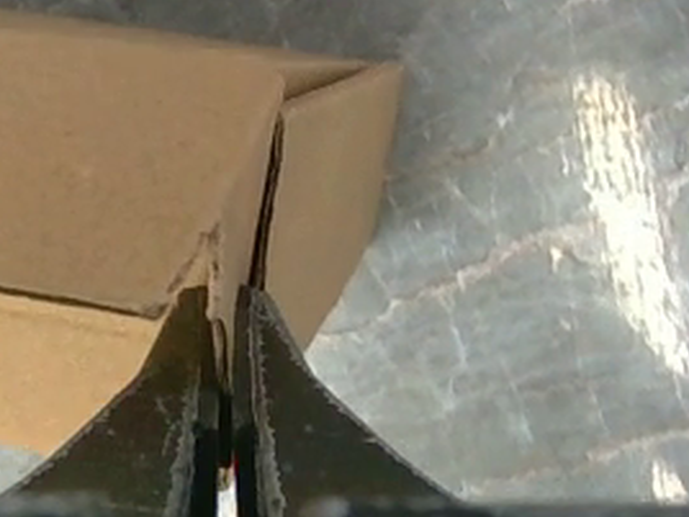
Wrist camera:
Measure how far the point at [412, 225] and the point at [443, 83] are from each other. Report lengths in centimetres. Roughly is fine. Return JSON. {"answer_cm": 5}
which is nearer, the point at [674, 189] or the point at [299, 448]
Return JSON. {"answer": "point at [299, 448]"}
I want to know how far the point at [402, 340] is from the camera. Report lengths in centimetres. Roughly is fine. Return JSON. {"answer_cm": 34}
